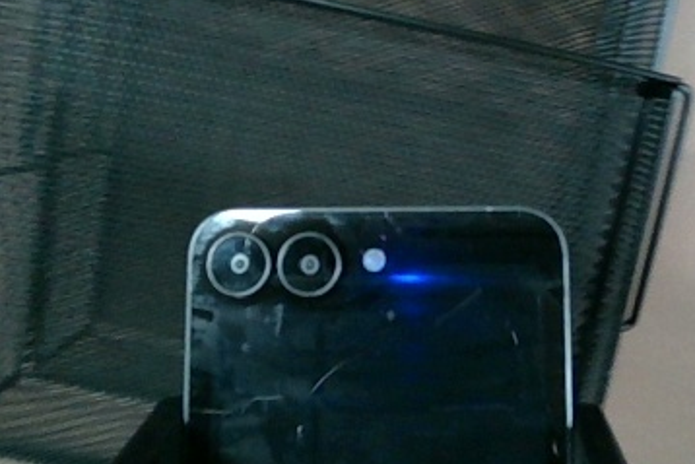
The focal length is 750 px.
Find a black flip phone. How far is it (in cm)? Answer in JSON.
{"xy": [379, 387], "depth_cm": 14.5}
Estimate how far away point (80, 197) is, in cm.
37.6
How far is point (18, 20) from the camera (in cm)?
28.6
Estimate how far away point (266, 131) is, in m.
0.393
